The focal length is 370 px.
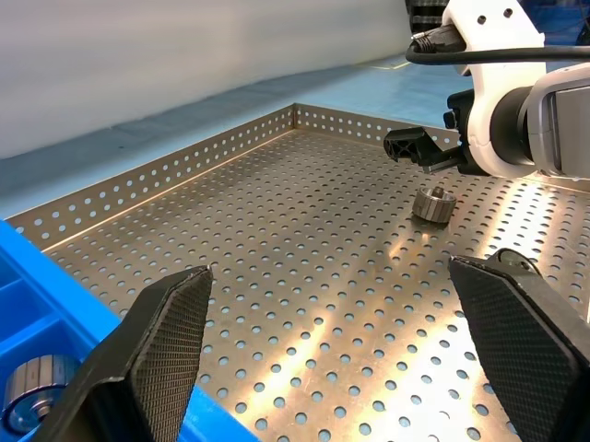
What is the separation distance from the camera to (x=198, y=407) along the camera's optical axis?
13.3 cm

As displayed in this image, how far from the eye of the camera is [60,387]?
165 millimetres

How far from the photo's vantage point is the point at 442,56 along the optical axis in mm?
207

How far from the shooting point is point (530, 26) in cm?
21.9

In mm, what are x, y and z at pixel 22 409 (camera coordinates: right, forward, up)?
(-120, 158, -83)

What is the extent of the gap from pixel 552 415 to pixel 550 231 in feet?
1.023

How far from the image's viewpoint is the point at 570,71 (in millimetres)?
178

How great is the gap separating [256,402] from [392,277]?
0.134 metres

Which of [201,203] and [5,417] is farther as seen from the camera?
[201,203]

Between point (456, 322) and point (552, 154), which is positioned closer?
point (552, 154)

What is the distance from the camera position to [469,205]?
1.150ft

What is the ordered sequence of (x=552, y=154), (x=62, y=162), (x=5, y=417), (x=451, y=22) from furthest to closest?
1. (x=62, y=162)
2. (x=451, y=22)
3. (x=552, y=154)
4. (x=5, y=417)

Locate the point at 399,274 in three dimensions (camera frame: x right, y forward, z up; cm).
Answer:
(8.0, 27.6, -4.0)

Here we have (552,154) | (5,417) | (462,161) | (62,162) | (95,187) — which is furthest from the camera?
(62,162)

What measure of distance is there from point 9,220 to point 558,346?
0.350 m

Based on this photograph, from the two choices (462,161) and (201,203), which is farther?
(201,203)

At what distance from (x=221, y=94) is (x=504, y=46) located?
548mm

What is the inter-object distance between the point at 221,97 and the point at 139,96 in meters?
0.153

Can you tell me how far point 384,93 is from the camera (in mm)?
681

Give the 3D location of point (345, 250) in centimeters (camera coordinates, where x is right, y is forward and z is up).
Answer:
(4.2, 30.1, -2.4)

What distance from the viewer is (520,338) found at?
0.072 m

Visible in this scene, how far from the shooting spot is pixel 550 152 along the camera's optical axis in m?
0.193

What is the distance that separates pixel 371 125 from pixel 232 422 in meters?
0.406
